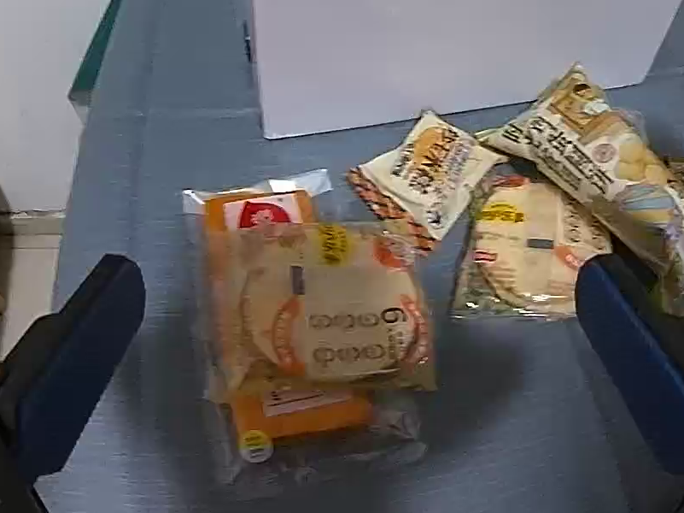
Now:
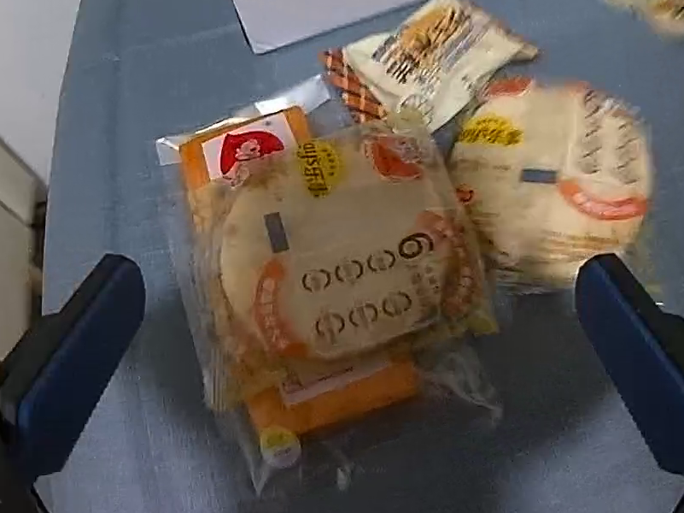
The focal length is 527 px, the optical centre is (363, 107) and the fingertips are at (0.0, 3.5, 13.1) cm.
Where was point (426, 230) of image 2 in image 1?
[402, 307]
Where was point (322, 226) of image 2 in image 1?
[329, 284]
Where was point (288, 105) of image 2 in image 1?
[296, 188]
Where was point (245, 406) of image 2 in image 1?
[230, 410]
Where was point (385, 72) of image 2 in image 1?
[407, 185]
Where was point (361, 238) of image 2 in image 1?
[356, 300]
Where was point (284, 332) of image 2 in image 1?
[291, 352]
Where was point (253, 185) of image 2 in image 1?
[281, 243]
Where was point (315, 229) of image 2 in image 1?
[324, 285]
